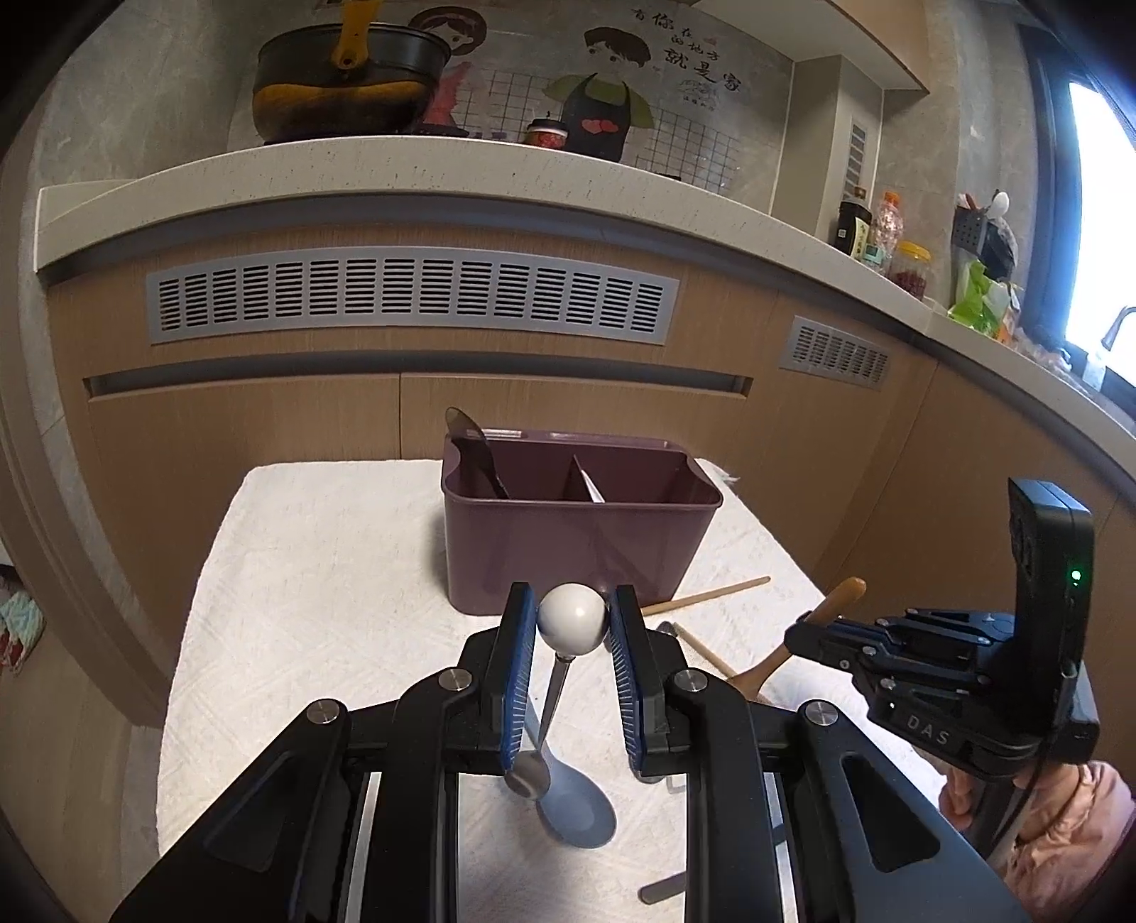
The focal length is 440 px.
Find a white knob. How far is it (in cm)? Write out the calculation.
Pixel: (574, 613)
Edge pixels: (572, 583), (572, 657)
Size in the image = 657 - 583 = 74 px
True size ≈ 2.1 cm
Distance from the camera = focal length × true size / size in the image = 440 × 2.1 / 74 = 12.5 cm
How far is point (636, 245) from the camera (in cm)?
40.5
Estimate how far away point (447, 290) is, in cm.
37.9
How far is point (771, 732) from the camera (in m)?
0.07
